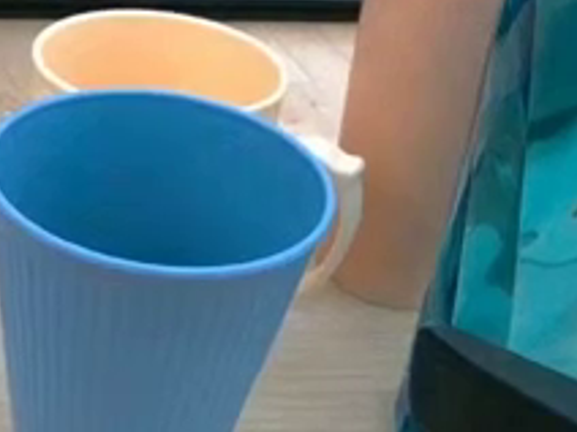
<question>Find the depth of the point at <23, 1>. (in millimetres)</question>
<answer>Its depth is about 646 mm.</answer>
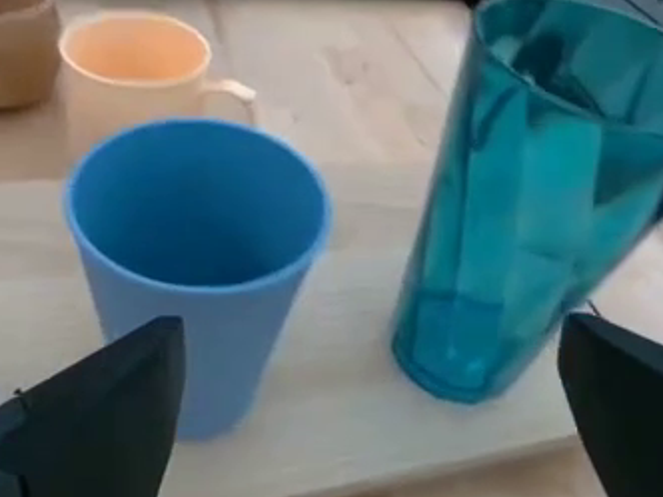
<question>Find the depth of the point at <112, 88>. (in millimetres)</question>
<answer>Its depth is about 343 mm.</answer>
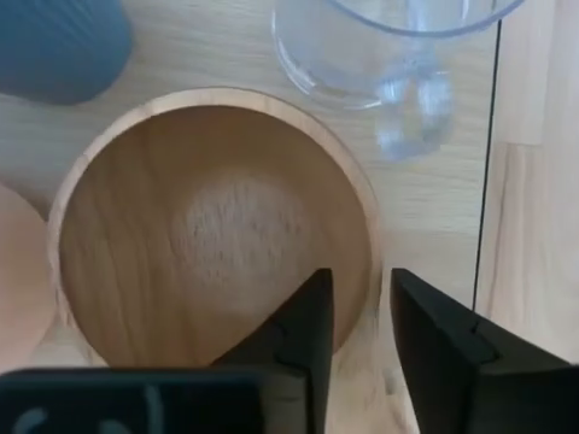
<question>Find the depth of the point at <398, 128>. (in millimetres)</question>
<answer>Its depth is about 169 mm.</answer>
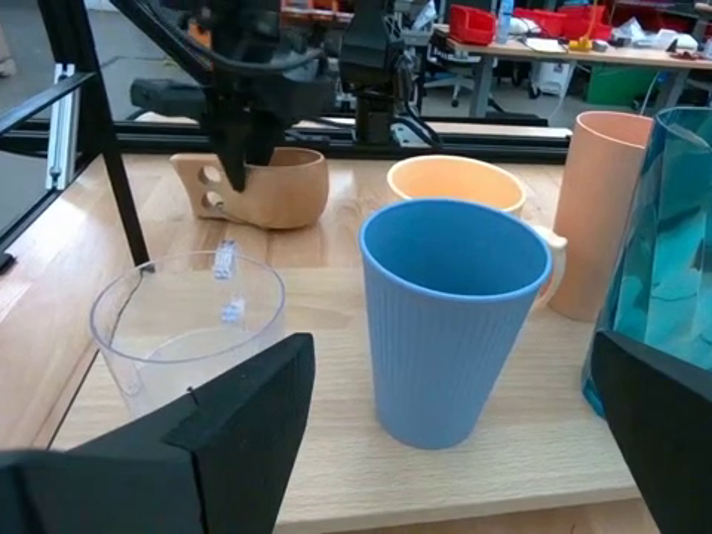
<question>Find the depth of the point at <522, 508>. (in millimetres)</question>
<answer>Its depth is about 221 mm.</answer>
